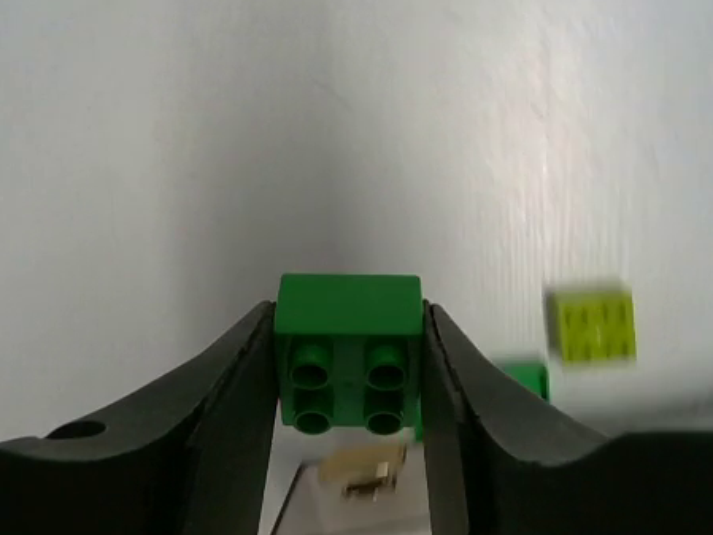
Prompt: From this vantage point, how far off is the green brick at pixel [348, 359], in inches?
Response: 5.2 in.

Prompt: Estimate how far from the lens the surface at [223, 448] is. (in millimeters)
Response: 89 mm.

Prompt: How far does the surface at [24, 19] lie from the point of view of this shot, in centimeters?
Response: 28.7 cm.

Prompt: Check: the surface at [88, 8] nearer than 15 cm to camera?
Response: No.

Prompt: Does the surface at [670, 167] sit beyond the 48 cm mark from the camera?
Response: No.

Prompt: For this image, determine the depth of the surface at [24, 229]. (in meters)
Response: 0.307 m.

